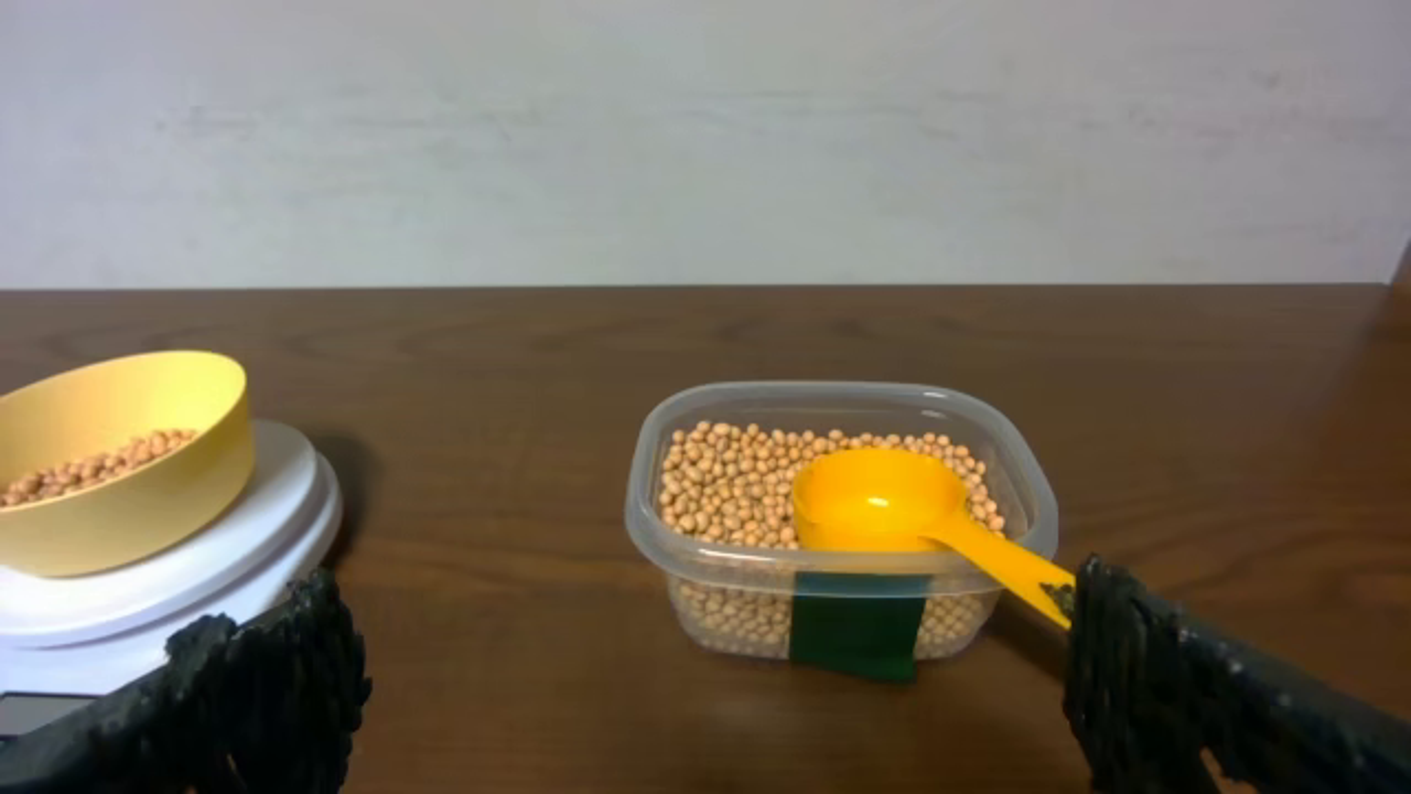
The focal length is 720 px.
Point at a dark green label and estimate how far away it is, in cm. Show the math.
Location: (849, 629)
Opposite edges: (792, 617), (918, 629)
Size in the image = √((918 − 792)² + (629 − 617)²) = 127 px
Physical size ≈ 4.6 cm
Depth = focal length × physical size / size in the image = 720 × 4.6 / 127 = 26.1 cm
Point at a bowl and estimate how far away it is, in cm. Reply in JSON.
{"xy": [111, 490], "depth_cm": 26.0}
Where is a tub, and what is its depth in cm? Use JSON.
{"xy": [658, 530], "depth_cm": 25.1}
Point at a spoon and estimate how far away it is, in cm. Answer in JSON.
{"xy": [885, 497], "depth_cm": 29.2}
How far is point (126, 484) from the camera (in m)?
0.263
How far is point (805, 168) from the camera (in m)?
0.562
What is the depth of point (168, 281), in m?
0.632
